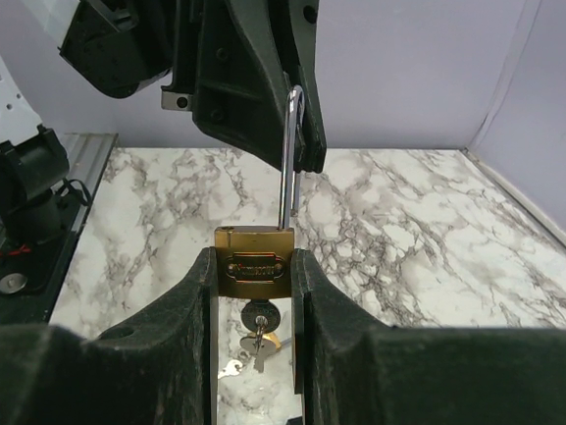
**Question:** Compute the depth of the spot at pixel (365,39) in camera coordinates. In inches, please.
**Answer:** 27.0 inches

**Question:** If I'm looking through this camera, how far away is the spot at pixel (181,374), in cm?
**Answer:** 6.7 centimeters

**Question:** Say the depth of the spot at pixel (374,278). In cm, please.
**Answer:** 50.8 centimeters

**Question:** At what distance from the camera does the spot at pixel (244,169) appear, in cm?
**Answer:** 68.4 centimeters

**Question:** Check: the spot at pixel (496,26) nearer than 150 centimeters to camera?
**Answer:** yes

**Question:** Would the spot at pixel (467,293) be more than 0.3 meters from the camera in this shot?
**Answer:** yes

